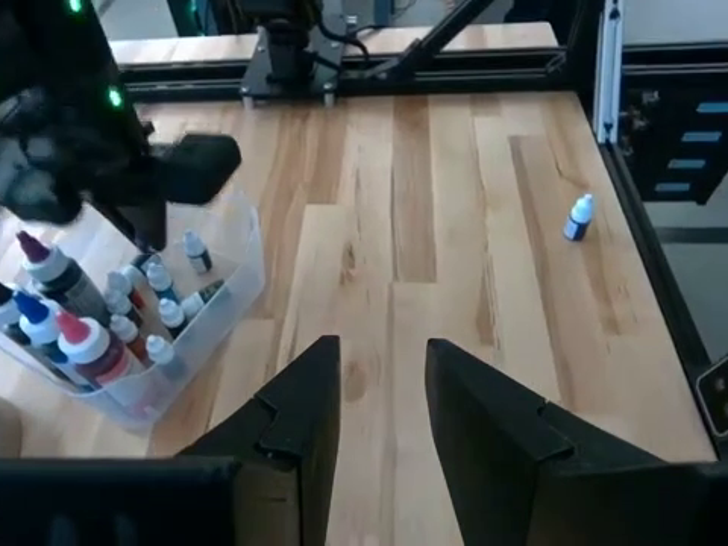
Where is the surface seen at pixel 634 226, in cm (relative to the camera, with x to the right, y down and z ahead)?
(26.5, -4.5, 49.0)

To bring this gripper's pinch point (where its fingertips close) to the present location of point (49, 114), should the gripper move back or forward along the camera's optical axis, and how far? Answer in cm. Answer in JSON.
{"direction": "forward", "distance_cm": 17.1}

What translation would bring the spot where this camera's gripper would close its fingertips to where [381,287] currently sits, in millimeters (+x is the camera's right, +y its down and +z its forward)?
(9, -7, 346)

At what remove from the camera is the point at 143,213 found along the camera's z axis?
1.216 ft

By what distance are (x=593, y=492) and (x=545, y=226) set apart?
47.7 centimetres

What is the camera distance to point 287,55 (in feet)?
2.014

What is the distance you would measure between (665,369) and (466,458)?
0.383 metres

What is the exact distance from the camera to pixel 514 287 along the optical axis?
0.450 metres

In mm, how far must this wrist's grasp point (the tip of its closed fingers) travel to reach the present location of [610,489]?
65

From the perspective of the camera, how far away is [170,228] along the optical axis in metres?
0.516

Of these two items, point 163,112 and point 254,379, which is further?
point 163,112

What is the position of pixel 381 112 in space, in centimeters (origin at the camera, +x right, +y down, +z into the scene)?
(2.1, -20.6, 63.4)

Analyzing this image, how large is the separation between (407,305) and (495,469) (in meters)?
0.370

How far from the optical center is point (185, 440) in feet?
1.215

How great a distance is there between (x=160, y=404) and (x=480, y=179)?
1.278 ft

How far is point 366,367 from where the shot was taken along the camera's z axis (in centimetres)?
40.5

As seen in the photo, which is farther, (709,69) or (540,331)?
(709,69)

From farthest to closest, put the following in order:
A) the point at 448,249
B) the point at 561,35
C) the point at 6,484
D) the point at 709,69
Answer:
the point at 561,35 → the point at 709,69 → the point at 448,249 → the point at 6,484

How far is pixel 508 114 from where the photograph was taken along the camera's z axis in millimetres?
620

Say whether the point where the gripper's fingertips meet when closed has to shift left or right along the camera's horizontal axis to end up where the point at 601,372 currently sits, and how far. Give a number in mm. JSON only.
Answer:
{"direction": "right", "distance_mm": 182}

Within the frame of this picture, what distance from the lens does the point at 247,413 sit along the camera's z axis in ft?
0.227

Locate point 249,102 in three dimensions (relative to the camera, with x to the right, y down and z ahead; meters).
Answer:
(-0.152, -0.226, 0.645)

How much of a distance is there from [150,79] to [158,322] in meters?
0.436

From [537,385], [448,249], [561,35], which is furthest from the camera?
[561,35]

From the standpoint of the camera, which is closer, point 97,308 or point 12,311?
point 12,311

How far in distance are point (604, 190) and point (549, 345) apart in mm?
211

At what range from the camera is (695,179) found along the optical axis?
2.347 feet
